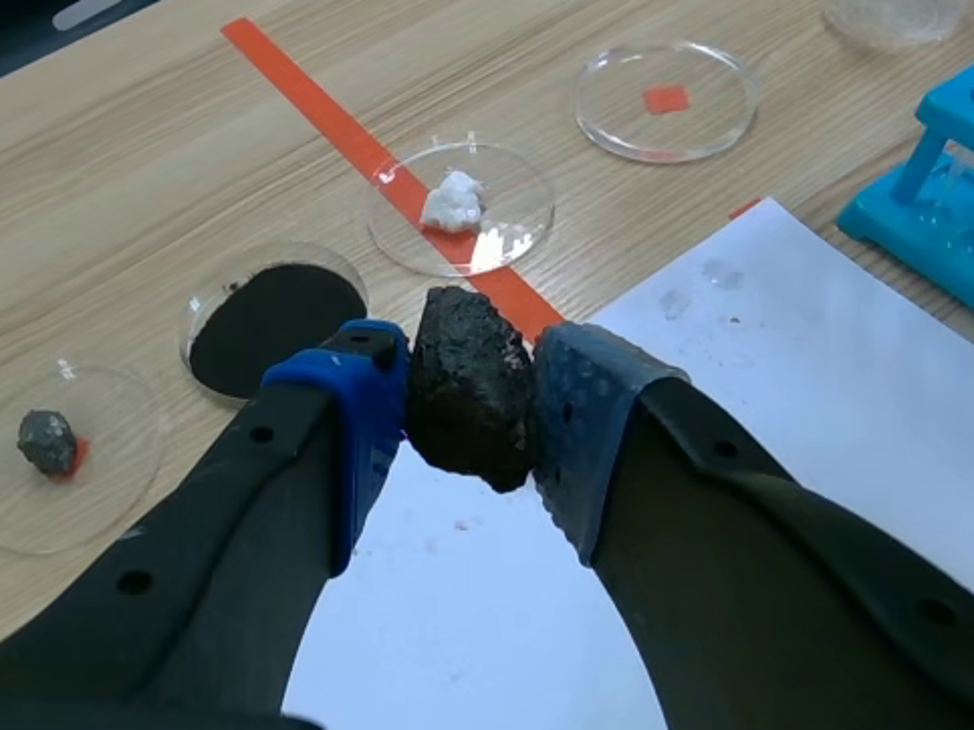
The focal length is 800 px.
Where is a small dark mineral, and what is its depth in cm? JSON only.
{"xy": [468, 402], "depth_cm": 13.7}
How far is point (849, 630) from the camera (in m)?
0.073
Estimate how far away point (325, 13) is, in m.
0.488
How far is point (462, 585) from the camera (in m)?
0.278
